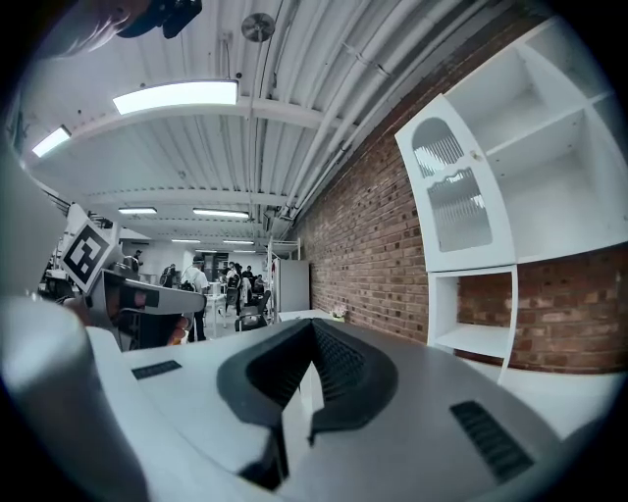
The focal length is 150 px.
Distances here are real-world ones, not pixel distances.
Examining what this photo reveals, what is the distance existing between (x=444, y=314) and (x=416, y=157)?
2.060 feet

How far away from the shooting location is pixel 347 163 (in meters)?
1.559

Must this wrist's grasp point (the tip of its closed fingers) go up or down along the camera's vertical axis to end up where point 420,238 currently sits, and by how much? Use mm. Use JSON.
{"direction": "up", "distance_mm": 107}

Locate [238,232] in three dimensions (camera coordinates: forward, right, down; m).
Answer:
(4.479, -2.468, -0.483)

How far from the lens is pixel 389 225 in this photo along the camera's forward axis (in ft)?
3.345

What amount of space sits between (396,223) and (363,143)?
37.08 inches

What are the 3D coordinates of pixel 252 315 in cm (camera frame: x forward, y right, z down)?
(207.7, -96.5, 105.7)

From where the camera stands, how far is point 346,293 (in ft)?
4.960

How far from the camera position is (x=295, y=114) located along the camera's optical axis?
112.6cm

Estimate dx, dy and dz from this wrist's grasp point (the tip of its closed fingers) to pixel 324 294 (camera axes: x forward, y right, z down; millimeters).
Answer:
(1926, 146, 618)

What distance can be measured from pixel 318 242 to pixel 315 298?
0.925 meters

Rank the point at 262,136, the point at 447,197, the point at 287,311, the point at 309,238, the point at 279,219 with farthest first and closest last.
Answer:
1. the point at 279,219
2. the point at 309,238
3. the point at 287,311
4. the point at 262,136
5. the point at 447,197

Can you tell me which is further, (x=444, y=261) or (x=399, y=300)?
(x=399, y=300)

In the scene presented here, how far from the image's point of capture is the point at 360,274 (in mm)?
1314

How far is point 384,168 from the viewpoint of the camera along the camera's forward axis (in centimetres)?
104.0

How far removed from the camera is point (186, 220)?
3607 millimetres

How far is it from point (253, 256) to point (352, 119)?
441.9cm

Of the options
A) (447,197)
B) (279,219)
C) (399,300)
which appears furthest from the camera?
(279,219)

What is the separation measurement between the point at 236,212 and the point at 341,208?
7.855 feet

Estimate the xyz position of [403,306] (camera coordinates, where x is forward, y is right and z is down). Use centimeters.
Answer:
(85.4, 59.4, 39.2)

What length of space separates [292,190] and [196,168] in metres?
1.706

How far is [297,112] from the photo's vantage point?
1139mm

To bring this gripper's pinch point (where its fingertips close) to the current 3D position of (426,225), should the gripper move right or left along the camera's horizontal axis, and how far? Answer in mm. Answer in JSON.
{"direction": "right", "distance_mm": 420}

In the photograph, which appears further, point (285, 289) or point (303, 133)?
point (285, 289)

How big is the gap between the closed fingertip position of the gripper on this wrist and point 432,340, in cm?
60.3

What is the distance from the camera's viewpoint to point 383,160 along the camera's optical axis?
1044 mm

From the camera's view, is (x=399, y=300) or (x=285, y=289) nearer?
(x=399, y=300)
